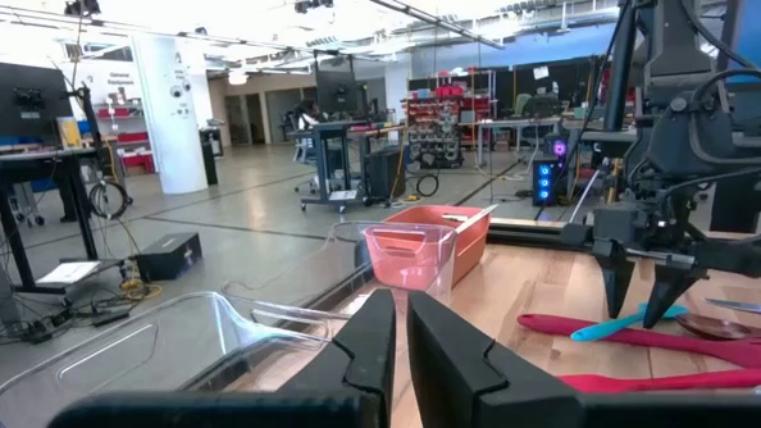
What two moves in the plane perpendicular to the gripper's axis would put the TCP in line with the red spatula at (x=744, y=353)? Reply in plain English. The sideways and vertical offset from the gripper's axis to the red spatula at (x=744, y=353) is 28.2cm to the right and 13.7cm down.
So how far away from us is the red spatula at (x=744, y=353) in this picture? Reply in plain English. Seen from the camera, the red spatula at (x=744, y=353) lies at a depth of 31.4cm.
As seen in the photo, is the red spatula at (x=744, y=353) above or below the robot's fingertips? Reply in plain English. The red spatula at (x=744, y=353) appears below the robot's fingertips in the photo.
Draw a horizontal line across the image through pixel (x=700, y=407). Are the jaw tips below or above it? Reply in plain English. In the image, the jaw tips are above pixel (x=700, y=407).
